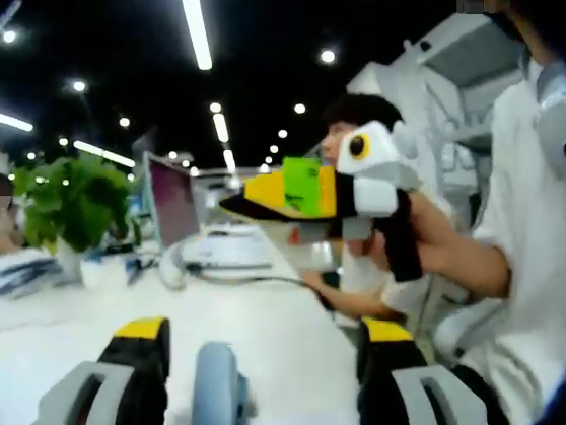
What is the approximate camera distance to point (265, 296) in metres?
0.301

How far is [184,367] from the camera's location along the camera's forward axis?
0.441 ft

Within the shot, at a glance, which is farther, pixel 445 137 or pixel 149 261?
pixel 445 137

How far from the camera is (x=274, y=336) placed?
0.197m

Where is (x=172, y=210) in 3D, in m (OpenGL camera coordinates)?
(-0.295, 0.008, -0.529)

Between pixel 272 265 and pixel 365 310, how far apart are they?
26.6 centimetres

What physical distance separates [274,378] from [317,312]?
12.4cm

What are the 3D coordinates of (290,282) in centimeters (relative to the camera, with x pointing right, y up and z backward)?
(1.4, -11.8, -35.4)

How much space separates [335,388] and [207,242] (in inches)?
23.92

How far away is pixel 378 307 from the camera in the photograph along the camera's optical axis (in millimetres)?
459

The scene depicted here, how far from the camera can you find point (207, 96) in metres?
3.269

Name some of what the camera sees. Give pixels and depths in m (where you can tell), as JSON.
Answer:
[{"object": "cable", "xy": [252, 278]}, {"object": "seated person", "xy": [364, 108]}, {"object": "potted plant", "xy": [74, 200]}, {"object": "white table", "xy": [282, 327], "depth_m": 0.215}, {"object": "open laptop", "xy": [172, 200], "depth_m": 0.539}]

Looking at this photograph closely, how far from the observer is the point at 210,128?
4518 mm

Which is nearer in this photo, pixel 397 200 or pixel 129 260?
pixel 397 200

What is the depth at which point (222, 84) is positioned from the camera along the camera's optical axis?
2.984 metres

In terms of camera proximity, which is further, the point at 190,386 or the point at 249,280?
the point at 249,280

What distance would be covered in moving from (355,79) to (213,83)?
7.177ft

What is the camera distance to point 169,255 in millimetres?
368
